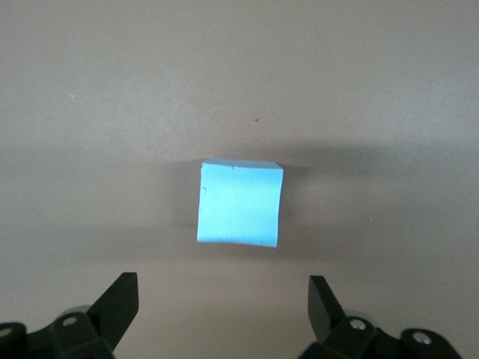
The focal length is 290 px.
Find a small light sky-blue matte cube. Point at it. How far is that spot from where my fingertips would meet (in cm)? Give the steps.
Where the fingertips would meet: at (223, 292), depth ≈ 16.4 cm
Small light sky-blue matte cube: at (240, 191), depth ≈ 20.7 cm
Ahead = object depth - fingertip depth = 20.7 - 16.4 = 4.3 cm
Right of the fingertips ≈ 0.9 cm
Down from the fingertips ≈ -5.6 cm
Total distance = √(ahead² + right² + down²) = √(4.3² + 0.9² + (-5.6)²) = 7.1 cm
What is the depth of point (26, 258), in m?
0.276
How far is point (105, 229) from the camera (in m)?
0.273
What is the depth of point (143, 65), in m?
0.253
